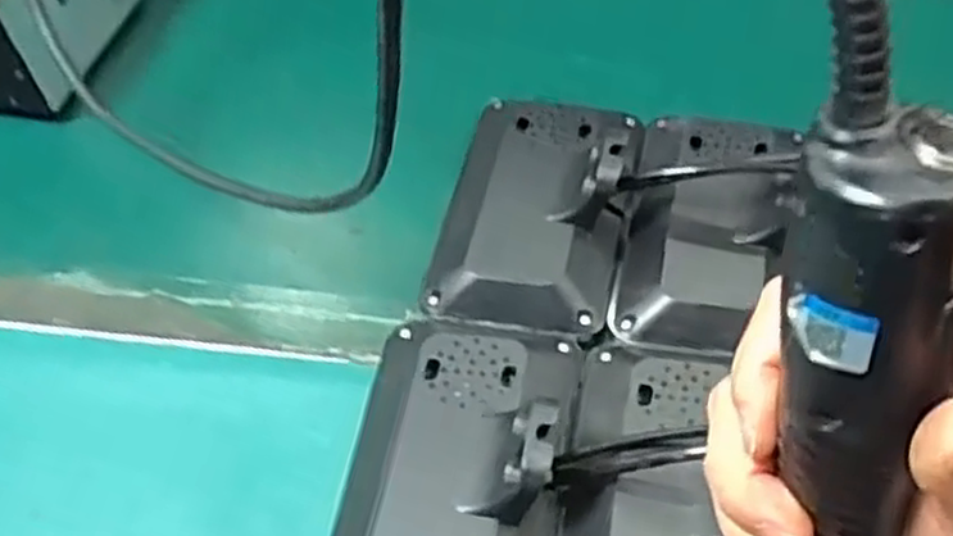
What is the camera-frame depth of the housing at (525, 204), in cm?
49.2
